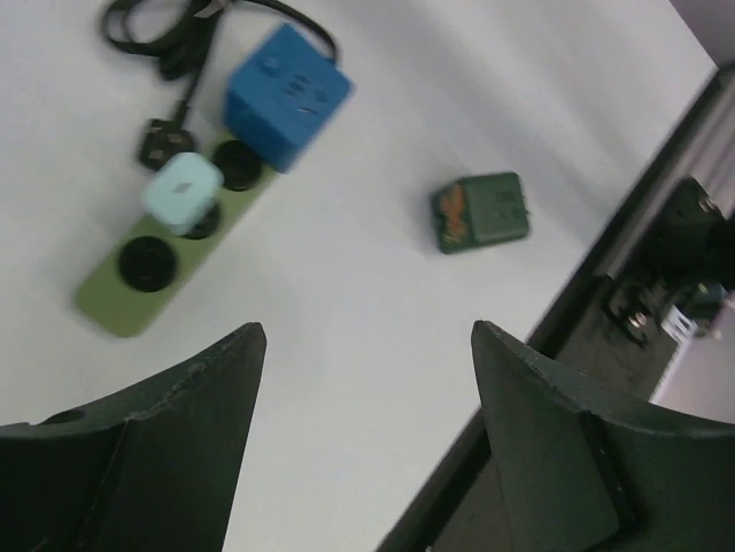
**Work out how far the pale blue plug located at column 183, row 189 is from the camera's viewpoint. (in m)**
0.263 meters

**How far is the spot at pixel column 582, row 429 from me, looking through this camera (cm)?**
7.3 centimeters

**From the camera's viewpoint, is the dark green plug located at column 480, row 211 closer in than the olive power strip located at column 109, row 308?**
no

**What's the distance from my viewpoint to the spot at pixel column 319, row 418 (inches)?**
13.7 inches

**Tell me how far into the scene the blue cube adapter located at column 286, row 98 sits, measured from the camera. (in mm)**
270 millimeters

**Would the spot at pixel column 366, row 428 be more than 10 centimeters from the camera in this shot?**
yes

